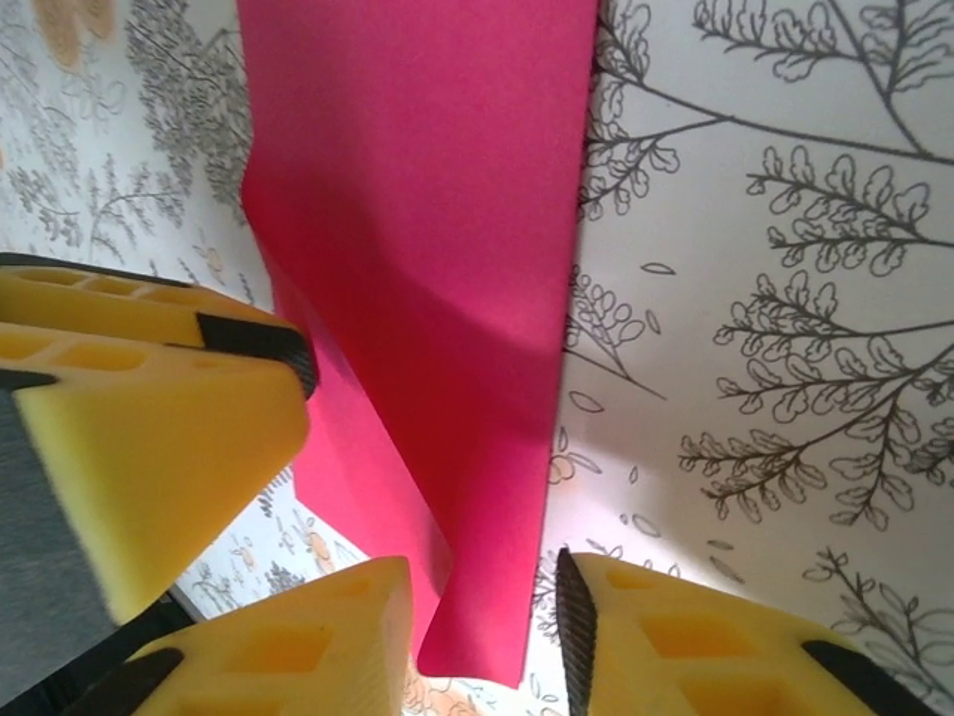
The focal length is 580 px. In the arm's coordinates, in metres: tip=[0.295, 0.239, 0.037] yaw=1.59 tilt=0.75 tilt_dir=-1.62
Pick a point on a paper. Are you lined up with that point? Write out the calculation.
Paper: pixel (425, 239)
Where the gripper would land if lowered straight down: (575, 509)
Offset right in the image ≈ -0.033 m
Offset up in the image ≈ 0.048 m
Image right, in the arm's axes = (cos(yaw), sin(yaw)) = (cos(1.59), sin(1.59)) = (-0.019, 1.000)
Image up, in the arm's axes = (-sin(yaw), cos(yaw)) = (-1.000, -0.019)
Move = offset right × image right + offset up × image up = -0.033 × (-0.019, 1.000) + 0.048 × (-1.000, -0.019) = (-0.047, -0.034) m
New position = tip + move = (0.295, 0.239) + (-0.047, -0.034) = (0.248, 0.205) m
Length of the move = √((-0.047)² + (-0.034)²) = 0.058 m
Lined up (within 0.02 m)? 0.058 ≥ 0.02, so no
